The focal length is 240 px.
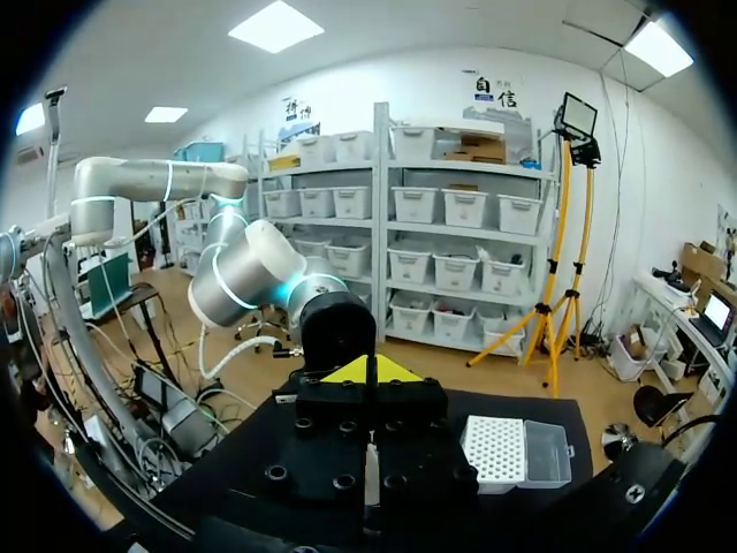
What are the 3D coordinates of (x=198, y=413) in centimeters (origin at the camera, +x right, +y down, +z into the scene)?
(-79.4, 65.5, 74.3)

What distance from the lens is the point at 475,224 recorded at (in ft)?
4.64

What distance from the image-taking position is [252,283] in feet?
0.96

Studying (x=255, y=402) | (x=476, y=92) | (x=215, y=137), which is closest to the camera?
(x=255, y=402)

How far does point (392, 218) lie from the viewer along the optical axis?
5.462 ft

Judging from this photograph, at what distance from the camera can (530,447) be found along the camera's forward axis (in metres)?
0.28

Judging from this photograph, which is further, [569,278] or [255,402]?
[569,278]

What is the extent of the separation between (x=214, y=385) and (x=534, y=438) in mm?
1746

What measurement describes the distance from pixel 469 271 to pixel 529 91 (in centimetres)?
166.5

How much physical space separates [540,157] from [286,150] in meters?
2.09

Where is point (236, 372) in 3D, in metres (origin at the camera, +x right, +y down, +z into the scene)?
(-0.984, 0.747, 1.438)

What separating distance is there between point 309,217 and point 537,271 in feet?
6.17

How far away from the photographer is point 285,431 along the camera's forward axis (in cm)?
36.5

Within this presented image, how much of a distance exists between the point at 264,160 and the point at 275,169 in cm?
19.1

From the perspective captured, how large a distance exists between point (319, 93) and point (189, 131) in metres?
3.21

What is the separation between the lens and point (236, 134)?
2558 mm

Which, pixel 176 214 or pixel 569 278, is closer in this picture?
pixel 569 278

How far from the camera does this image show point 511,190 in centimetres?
160.1

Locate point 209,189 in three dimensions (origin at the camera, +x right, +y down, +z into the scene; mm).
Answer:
(-414, -200, 488)

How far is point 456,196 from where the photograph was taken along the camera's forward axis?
4.522ft

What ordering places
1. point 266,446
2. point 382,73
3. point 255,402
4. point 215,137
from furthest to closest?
point 215,137
point 382,73
point 255,402
point 266,446

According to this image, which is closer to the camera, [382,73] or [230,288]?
[230,288]

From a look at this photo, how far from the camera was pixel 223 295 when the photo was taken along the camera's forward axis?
281 millimetres
